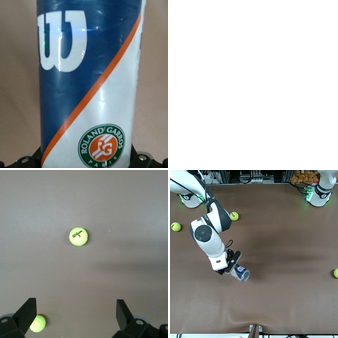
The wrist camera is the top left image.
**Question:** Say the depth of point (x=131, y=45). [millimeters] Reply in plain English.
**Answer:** The camera is separated from point (x=131, y=45) by 83 millimeters.

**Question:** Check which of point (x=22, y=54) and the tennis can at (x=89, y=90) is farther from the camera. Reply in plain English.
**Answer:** Of the pair point (x=22, y=54) and the tennis can at (x=89, y=90), the one farther out is point (x=22, y=54).

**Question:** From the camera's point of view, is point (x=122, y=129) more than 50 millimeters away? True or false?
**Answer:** true

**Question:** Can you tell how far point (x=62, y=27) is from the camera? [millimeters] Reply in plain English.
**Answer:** Measured from the camera, point (x=62, y=27) is 78 millimeters away.

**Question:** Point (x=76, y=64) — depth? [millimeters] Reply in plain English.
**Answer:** In this image, the depth of point (x=76, y=64) is roughly 81 millimeters.

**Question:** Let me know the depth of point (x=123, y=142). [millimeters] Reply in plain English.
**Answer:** The scene depth at point (x=123, y=142) is 93 millimeters.

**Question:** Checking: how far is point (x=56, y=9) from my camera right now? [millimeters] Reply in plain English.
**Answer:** The distance between the lens and point (x=56, y=9) is 78 millimeters.

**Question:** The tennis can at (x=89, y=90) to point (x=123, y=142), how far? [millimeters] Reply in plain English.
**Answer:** The tennis can at (x=89, y=90) and point (x=123, y=142) are 42 millimeters apart.

